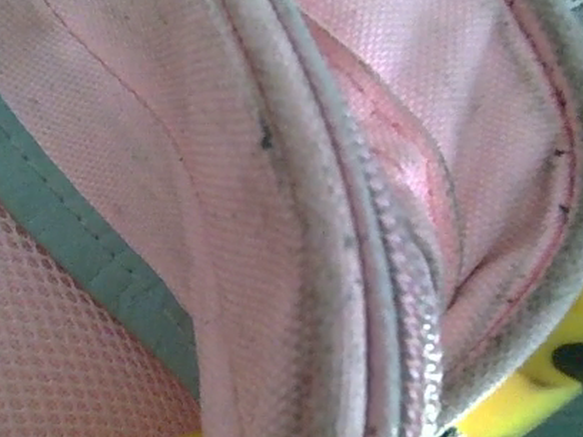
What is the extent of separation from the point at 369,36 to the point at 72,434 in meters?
0.084

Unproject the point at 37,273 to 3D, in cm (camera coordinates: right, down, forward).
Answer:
(-4.5, 1.0, 9.7)

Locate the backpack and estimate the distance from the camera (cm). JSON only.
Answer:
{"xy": [25, 383], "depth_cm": 9.3}

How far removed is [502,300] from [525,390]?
0.048ft

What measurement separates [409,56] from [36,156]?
0.064m

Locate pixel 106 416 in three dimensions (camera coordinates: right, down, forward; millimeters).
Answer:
(-34, 36, 98)

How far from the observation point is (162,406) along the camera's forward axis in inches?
4.00

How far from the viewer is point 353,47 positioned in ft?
0.281

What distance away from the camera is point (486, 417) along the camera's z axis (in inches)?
3.50

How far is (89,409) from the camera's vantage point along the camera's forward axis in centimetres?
9.7

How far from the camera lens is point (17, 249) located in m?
0.096

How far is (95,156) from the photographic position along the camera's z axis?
0.315 feet

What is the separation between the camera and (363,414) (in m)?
0.060

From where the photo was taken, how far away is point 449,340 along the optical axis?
73mm
